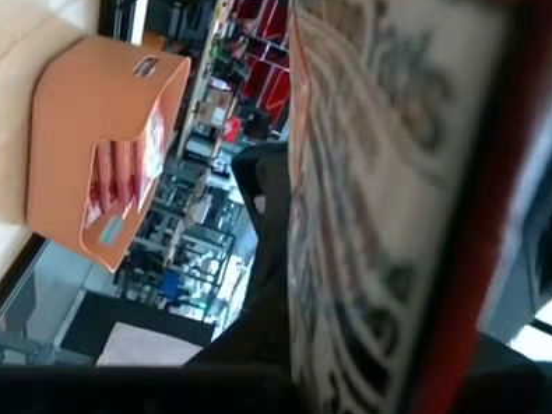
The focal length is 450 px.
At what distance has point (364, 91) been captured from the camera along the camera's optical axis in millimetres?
60

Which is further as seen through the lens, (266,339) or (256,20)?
(256,20)

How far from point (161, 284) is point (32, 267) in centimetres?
430.8

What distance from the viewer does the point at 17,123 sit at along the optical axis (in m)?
0.44

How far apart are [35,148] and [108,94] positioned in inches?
4.11

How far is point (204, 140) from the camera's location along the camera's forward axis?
13.002ft

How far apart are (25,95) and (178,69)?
6.11 inches

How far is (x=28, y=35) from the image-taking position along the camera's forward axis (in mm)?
393

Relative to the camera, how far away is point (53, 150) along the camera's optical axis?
46.4 cm

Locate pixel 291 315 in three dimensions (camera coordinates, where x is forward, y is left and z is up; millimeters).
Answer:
(74, -2, -17)

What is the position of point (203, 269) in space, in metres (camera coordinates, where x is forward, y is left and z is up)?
(4.774, 0.762, -0.648)

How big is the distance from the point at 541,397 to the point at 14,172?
531mm

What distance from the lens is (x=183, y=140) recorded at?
3.76m

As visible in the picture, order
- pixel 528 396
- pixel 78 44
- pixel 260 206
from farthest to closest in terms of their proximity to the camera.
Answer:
pixel 78 44
pixel 260 206
pixel 528 396

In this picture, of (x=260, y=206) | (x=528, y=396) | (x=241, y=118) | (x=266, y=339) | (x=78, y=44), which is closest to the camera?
(x=528, y=396)

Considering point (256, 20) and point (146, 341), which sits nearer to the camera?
point (256, 20)

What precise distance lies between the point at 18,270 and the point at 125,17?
1.123ft

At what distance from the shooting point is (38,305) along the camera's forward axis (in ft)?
11.78

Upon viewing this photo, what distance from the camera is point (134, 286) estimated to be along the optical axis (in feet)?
15.82

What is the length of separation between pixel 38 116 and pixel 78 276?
432.9 cm

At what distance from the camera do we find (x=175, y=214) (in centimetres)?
410.0

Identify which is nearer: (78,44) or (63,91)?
(63,91)

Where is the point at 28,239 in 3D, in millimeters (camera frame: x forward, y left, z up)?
(586, 320, -42)
